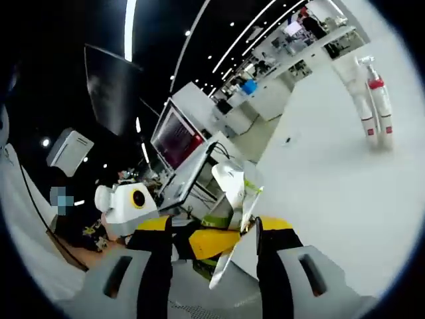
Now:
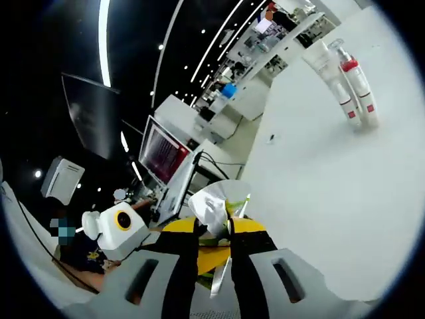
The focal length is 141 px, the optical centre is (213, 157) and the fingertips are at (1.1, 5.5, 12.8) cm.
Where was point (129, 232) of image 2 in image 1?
[141, 211]
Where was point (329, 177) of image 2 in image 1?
[340, 188]
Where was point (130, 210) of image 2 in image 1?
[145, 189]
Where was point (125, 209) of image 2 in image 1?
[141, 188]
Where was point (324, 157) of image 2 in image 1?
[338, 168]
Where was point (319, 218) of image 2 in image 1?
[324, 227]
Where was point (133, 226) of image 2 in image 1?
[145, 205]
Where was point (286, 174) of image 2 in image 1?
[298, 178]
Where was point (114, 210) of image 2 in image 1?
[130, 187]
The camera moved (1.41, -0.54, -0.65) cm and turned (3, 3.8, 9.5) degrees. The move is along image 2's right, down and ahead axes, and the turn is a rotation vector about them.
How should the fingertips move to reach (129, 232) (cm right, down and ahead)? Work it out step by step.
Match in image 1: (141, 211)
Lens distortion: too large to triangulate
Depth by eye ≈ 13.8 cm
Right of the camera ≈ -10.8 cm
Down from the camera ≈ 9.8 cm
From the fingertips = (right, down, depth) − fingertips = (-10.8, 9.8, 13.8) − (1.1, 5.5, 12.8) = (-11.9, 4.3, 1.0) cm
Between the fingers? no
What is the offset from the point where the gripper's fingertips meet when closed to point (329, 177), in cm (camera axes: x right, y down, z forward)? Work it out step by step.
Match in image 1: (340, 188)
Lens distortion: too large to triangulate
Depth by eye ≈ 20.4 cm
Right of the camera ≈ 22.5 cm
Down from the camera ≈ 3.9 cm
From the fingertips = (right, down, depth) − fingertips = (22.5, 3.9, 20.4) − (1.1, 5.5, 12.8) = (21.4, -1.6, 7.6) cm
Between the fingers? no
